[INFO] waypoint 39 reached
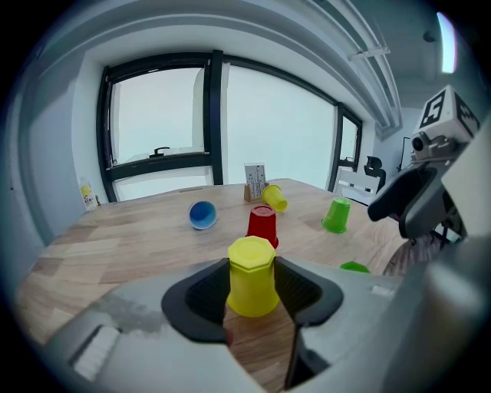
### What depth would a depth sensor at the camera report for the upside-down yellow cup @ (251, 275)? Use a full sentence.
Along the camera's viewing axis, the upside-down yellow cup @ (251, 275) is 9.1 cm out.

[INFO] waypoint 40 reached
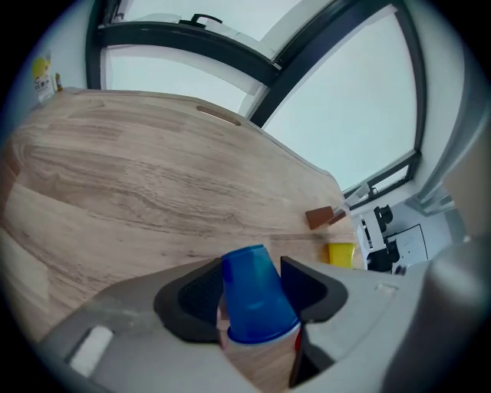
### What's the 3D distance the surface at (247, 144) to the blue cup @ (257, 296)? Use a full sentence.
The Euclidean distance from the surface at (247, 144) to the blue cup @ (257, 296) measures 26.5 cm.

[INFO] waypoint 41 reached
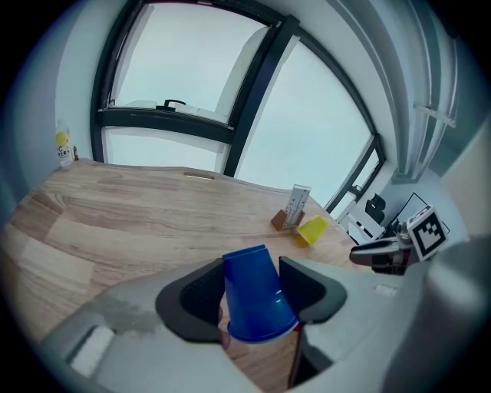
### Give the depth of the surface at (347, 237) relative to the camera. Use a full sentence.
Measured from the camera, the surface at (347, 237) is 46.0 cm away.

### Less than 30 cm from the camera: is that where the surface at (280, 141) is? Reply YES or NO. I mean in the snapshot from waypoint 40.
NO.

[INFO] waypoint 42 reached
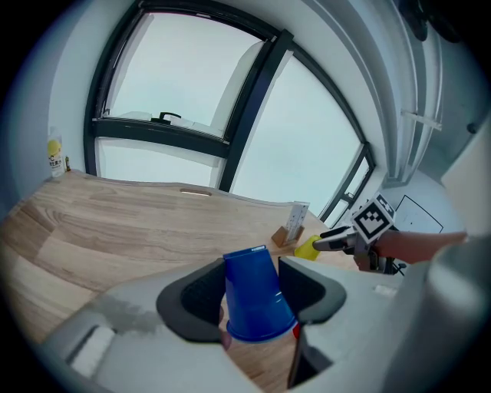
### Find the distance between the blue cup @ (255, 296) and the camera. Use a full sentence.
The blue cup @ (255, 296) appears at a camera distance of 9.7 cm.

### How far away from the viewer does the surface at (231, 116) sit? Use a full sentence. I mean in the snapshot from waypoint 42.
From the look of it, the surface at (231, 116) is 55.9 cm from the camera.

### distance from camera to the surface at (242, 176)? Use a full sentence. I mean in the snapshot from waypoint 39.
Along the camera's viewing axis, the surface at (242, 176) is 104.7 cm out.

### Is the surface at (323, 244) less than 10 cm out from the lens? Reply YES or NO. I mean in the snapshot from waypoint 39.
NO.

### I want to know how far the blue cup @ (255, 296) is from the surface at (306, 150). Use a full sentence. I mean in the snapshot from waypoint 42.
The surface at (306, 150) lies at a distance from the blue cup @ (255, 296) of about 110.9 cm.

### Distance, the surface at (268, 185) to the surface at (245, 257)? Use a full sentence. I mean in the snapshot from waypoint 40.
The straight-line distance between the surface at (268, 185) and the surface at (245, 257) is 15.6 cm.

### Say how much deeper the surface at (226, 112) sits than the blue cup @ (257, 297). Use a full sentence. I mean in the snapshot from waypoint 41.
The extra depth of the surface at (226, 112) over the blue cup @ (257, 297) is 48.4 cm.

